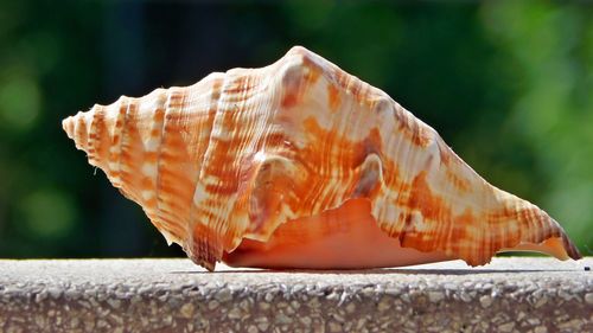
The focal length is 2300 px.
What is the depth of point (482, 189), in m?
0.64
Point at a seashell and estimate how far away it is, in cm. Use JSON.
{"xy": [305, 174], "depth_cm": 62.4}
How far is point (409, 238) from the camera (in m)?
0.63
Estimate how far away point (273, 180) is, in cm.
62.1
